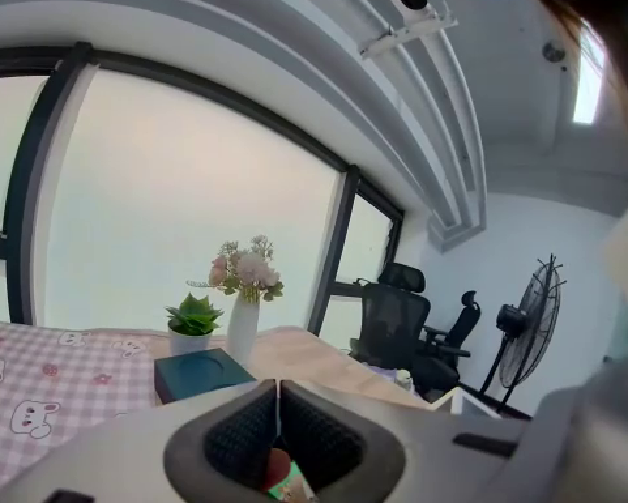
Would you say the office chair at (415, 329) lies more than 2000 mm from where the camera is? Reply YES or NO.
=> NO
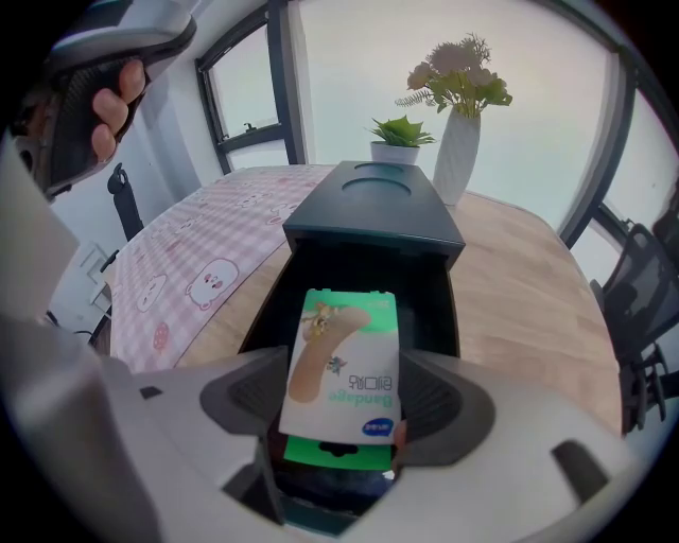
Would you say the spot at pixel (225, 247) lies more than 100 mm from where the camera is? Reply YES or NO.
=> YES
